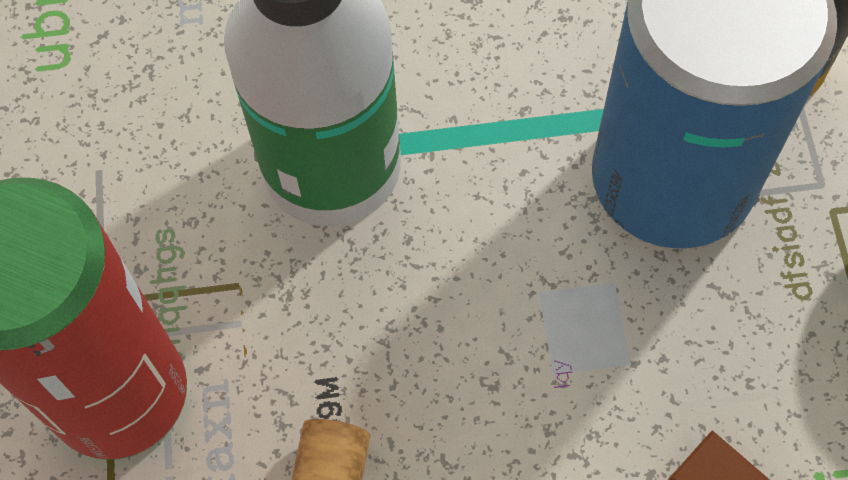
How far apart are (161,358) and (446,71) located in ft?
0.587

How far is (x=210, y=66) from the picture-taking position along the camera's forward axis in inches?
21.36

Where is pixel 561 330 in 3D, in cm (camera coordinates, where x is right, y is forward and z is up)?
(5.3, 49.3, -3.5)

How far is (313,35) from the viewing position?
0.409 metres

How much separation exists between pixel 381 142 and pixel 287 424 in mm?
110

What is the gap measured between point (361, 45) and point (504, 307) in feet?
0.420

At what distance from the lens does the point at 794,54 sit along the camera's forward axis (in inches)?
15.68

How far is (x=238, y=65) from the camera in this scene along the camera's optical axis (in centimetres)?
42.7

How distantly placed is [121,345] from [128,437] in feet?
0.222

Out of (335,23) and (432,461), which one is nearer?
(335,23)

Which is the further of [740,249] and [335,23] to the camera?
[740,249]

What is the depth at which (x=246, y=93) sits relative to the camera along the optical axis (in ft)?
1.420

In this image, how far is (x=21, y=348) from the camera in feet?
1.173

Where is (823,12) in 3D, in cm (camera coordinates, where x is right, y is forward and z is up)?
(12.5, 40.4, 7.1)

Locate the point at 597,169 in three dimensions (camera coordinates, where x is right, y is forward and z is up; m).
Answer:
(0.067, 0.498, 0.027)

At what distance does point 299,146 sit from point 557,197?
11.8 cm

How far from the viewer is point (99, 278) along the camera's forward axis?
0.364 m

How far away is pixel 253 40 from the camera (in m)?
0.418

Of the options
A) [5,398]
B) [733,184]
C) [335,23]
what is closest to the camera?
[335,23]

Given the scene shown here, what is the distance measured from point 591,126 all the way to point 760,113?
0.130m

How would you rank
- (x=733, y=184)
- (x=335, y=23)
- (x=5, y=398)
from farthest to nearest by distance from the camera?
(x=5, y=398), (x=733, y=184), (x=335, y=23)

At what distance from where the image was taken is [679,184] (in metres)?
0.451
